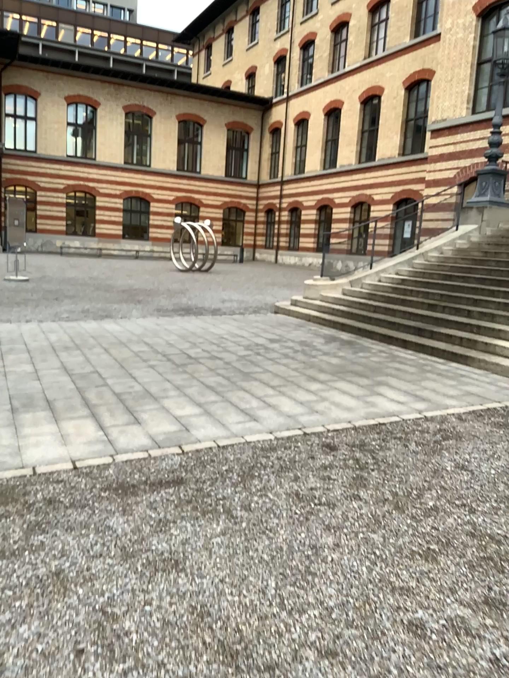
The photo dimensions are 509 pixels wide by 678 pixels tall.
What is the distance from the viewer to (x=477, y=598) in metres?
2.42

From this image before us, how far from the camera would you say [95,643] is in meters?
2.07

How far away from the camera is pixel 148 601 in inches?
91.6

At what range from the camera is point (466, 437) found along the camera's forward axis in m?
4.43

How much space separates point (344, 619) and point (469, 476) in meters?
1.76

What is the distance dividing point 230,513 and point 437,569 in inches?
43.1

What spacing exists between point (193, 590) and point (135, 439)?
186 centimetres

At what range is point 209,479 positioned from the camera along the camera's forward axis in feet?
11.7

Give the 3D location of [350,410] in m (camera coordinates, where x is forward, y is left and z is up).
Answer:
(4.97, -0.85, -0.69)

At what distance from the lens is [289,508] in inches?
126

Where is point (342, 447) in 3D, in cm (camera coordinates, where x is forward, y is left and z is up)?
(418, -65, -86)

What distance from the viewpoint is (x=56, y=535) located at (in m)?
2.84

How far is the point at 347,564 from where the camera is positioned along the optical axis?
8.68 ft

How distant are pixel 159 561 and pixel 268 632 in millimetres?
677

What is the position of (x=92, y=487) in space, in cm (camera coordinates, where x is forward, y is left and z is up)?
(340, 96, -93)

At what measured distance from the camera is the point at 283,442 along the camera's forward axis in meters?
4.25
